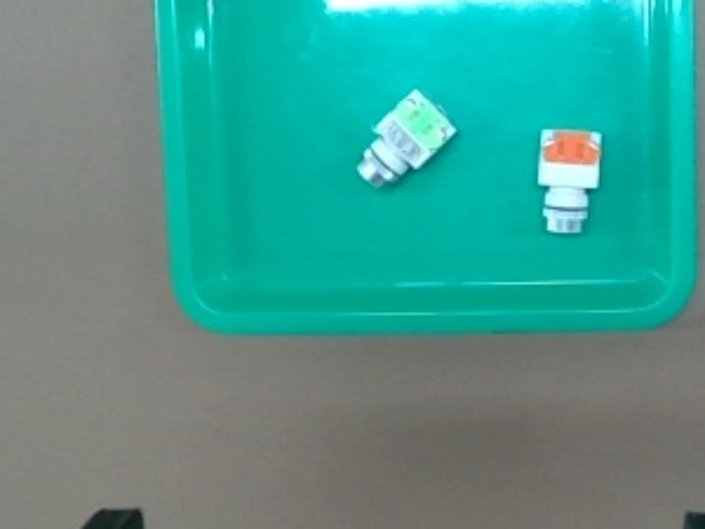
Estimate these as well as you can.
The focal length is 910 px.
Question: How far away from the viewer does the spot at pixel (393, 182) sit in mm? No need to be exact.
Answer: 596 mm

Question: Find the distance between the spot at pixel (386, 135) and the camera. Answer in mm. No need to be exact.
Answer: 563 mm

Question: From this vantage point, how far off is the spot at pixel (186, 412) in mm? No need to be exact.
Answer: 655 mm

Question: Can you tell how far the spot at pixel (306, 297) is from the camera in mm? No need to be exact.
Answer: 611 mm

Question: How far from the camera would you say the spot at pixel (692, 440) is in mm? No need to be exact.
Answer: 585 mm

